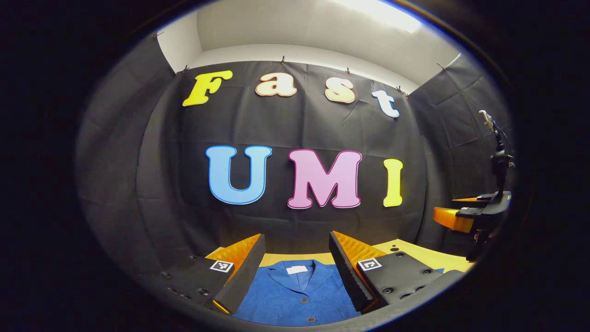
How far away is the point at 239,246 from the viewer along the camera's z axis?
0.104 metres

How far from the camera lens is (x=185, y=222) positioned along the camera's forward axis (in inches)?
25.25

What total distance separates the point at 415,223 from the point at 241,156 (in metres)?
1.193

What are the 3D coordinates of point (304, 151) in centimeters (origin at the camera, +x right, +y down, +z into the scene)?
(4.5, -10.1, 69.5)

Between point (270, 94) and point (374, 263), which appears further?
point (270, 94)

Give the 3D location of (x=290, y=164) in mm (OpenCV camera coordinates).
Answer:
(-23, -26, 694)

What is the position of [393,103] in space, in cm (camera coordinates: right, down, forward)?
(68.2, -52.5, 75.7)

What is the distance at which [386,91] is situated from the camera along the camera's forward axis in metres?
0.765

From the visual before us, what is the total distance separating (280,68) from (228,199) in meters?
0.938

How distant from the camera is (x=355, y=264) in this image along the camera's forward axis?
6.9 centimetres

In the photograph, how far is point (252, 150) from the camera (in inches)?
26.97

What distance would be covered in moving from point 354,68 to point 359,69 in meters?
0.048

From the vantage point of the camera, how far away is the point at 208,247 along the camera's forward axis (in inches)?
25.65

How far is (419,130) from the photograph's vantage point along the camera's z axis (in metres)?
0.749

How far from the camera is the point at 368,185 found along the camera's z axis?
0.694m

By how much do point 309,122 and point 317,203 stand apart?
1.508ft

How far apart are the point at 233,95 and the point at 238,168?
0.484 m

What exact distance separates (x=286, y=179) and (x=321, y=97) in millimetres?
550

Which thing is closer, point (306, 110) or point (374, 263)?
point (374, 263)

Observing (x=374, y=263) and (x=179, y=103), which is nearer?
(x=374, y=263)

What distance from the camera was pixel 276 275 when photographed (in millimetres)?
412
